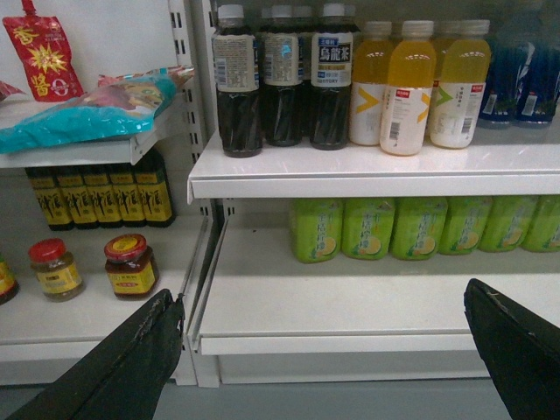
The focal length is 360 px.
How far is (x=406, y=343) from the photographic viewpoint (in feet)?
1.940

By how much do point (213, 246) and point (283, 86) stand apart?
0.448 metres

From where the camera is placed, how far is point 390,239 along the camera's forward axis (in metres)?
0.746

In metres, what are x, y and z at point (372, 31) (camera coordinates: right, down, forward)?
(0.129, -0.279, 0.523)

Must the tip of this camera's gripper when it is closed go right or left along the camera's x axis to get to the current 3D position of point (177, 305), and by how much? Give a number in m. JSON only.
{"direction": "left", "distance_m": 0.044}

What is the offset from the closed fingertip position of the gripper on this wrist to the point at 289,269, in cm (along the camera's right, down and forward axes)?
(-0.2, 8.6, 63.0)

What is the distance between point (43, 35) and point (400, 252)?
811 mm

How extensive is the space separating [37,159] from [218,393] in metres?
0.524

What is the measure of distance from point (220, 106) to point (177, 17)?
1.059 feet

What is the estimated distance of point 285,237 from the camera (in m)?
0.832

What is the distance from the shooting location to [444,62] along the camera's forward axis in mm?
536

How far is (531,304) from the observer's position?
0.636 m

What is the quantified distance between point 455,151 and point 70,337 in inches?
27.91

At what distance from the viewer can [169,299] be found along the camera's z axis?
0.094 meters

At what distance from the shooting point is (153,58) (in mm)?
739

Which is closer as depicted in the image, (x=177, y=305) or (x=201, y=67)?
(x=177, y=305)

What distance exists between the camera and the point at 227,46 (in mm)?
483

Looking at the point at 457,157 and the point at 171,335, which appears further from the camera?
the point at 457,157

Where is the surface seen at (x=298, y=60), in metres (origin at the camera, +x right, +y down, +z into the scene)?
(0.020, -0.243, 0.545)

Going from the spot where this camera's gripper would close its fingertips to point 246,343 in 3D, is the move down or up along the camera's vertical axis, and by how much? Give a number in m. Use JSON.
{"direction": "down", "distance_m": 0.192}

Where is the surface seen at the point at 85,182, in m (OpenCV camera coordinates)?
(-0.460, -0.080, 0.807)

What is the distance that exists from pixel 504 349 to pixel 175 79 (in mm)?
717

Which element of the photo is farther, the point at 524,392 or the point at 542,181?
the point at 542,181

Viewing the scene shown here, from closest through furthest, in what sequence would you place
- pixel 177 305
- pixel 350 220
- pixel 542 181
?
1. pixel 177 305
2. pixel 542 181
3. pixel 350 220

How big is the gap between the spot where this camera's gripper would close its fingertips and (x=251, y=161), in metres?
0.467

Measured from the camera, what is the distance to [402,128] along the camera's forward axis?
52.5cm

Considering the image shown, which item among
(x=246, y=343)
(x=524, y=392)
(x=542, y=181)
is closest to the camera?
(x=524, y=392)
